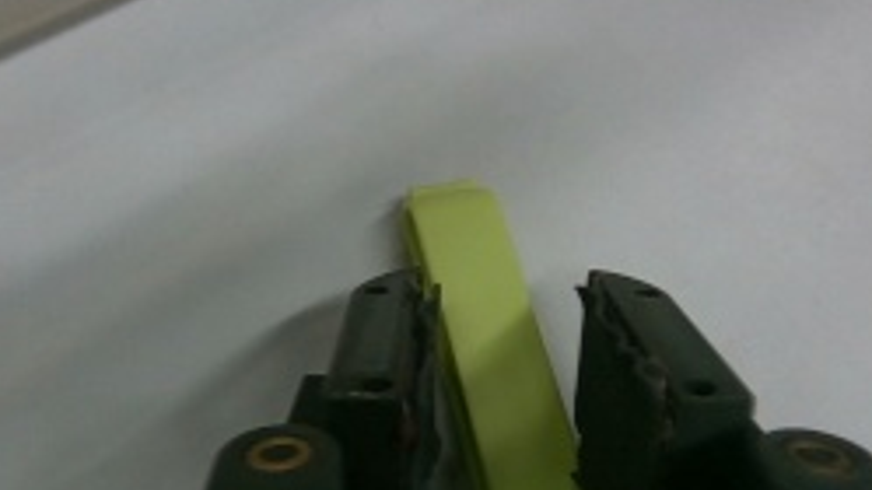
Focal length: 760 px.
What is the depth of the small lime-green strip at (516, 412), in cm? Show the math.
Real span ≈ 1.2 cm
Edge pixels: (468, 425), (562, 401)
Span in the image = √((562 - 468)² + (425 - 401)²) = 97 px
Depth = focal length × real span / span in the image = 760 × 1.2 / 97 = 9.4 cm
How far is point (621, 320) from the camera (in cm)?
8.6
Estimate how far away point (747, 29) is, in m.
0.140
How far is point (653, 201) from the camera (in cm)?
12.5
